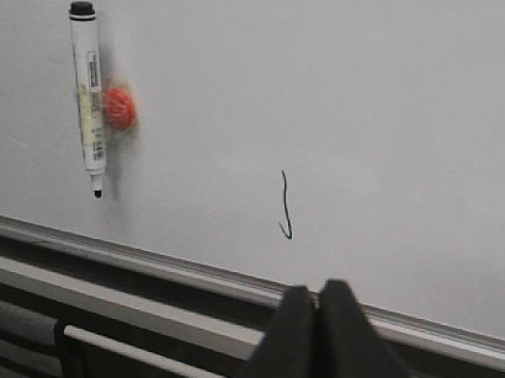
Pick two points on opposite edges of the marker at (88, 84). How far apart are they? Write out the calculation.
Actual span ≈ 13.5 cm
Endpoints: (81, 1), (99, 197)
Apparent span = √((99 - 81)² + (197 - 1)²) = 197 px
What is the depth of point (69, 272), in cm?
52.5
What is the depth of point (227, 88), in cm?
36.5
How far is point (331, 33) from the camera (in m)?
0.321
